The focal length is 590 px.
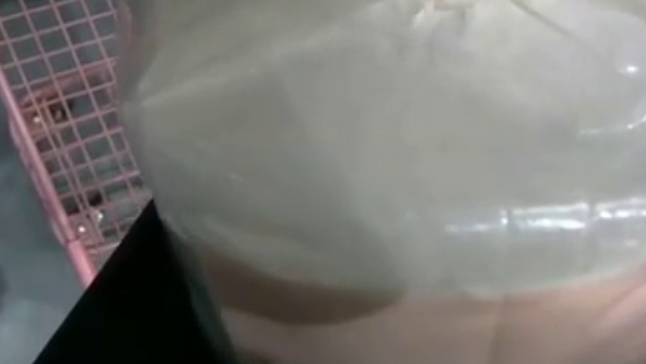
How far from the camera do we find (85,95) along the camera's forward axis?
3.701 feet

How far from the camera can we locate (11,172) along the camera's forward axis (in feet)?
3.488

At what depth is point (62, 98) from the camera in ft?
3.571

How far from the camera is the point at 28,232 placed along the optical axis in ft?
3.567

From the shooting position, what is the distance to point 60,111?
43.59 inches

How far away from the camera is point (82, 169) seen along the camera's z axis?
104.1cm
